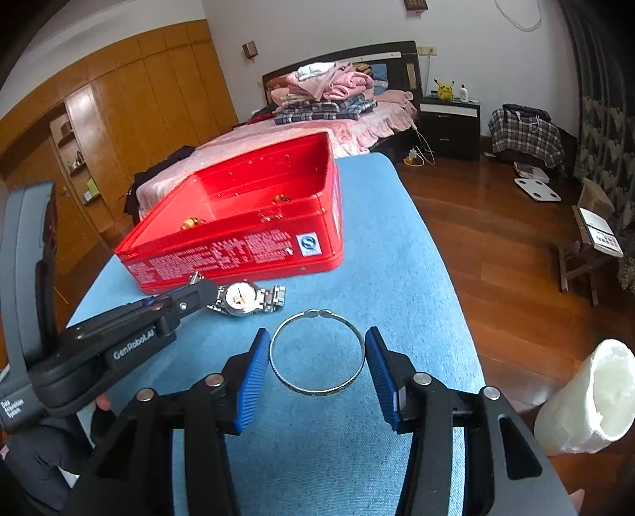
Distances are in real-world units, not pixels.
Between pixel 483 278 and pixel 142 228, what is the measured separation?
97.3 cm

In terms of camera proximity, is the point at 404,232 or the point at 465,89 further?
the point at 465,89

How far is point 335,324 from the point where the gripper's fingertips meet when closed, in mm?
37

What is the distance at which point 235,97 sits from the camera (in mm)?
2859

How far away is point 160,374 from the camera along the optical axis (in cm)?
16.0

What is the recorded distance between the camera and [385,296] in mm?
171

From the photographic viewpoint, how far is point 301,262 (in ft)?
0.649

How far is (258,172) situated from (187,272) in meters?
0.227

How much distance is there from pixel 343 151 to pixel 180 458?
1.237 m

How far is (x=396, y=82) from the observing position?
1612 mm

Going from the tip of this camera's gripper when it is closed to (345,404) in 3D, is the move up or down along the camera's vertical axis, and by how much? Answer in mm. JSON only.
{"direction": "down", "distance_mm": 38}

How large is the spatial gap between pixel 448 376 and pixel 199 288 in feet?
0.557

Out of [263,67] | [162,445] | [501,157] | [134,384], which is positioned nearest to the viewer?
[162,445]

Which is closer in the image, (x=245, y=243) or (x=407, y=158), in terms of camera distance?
(x=245, y=243)

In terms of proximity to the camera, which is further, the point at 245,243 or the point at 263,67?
the point at 263,67

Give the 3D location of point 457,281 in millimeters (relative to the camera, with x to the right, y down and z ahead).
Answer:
(499, 37, 774)

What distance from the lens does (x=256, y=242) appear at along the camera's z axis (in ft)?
0.609

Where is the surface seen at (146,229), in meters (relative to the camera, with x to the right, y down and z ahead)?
(-0.225, -0.055, 0.260)

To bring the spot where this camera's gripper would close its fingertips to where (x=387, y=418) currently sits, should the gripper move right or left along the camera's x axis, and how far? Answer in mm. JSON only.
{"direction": "right", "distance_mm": 23}

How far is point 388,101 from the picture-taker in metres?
1.505

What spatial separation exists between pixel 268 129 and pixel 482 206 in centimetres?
134.3

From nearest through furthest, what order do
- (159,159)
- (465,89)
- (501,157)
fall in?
(465,89) < (501,157) < (159,159)

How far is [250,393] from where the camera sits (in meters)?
0.076

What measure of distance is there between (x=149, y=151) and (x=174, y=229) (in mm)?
3149

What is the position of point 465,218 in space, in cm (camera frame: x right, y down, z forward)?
(72.0, -25.3, 101.4)

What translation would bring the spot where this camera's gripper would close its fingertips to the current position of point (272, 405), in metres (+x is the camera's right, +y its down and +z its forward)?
(-0.028, 0.045, 0.001)

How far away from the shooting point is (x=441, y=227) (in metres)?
1.010
